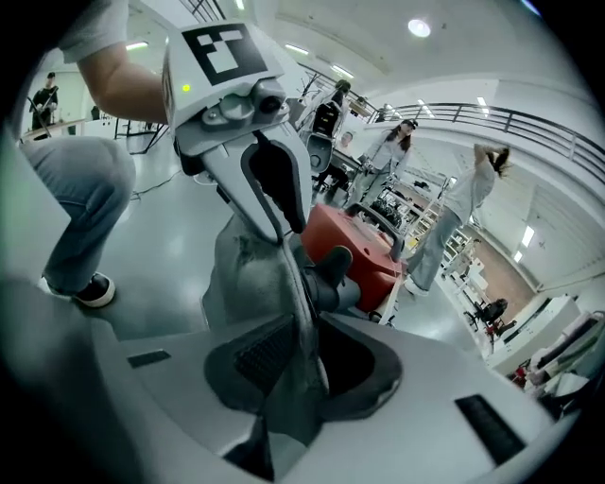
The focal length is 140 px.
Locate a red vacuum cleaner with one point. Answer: <365, 248>
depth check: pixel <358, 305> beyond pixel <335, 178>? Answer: no
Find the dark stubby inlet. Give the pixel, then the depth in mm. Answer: <332, 268>, 156 millimetres
